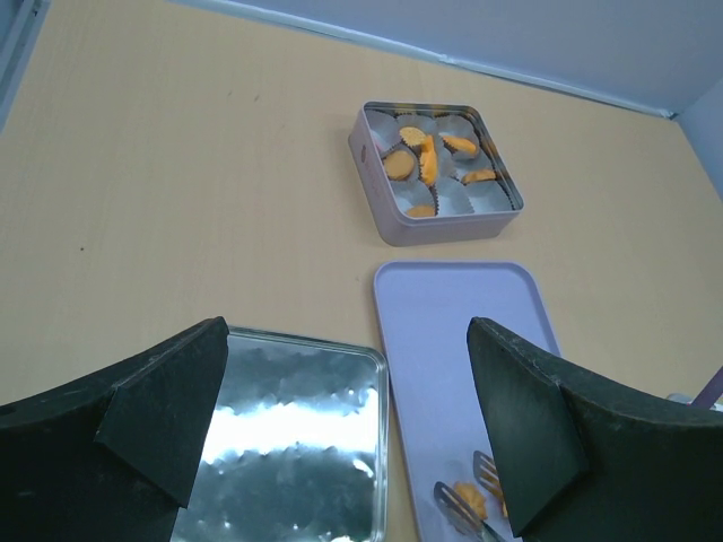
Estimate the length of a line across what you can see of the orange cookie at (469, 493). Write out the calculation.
Physical span ≈ 3.9 cm
Opposite edges: (460, 482), (487, 514)
Apparent span = √((487 - 460)² + (514 - 482)²) = 42 px
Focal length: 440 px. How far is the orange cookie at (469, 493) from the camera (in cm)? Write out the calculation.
Depth = focal length · physical span / apparent span = 440 · 3.9 / 42 = 40.9 cm
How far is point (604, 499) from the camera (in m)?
0.070
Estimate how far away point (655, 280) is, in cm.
64.6
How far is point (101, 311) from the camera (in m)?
0.394
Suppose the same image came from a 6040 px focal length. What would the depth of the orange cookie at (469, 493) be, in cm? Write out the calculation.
Depth = focal length · physical span / apparent span = 6040 · 3.9 / 42 = 560.9 cm
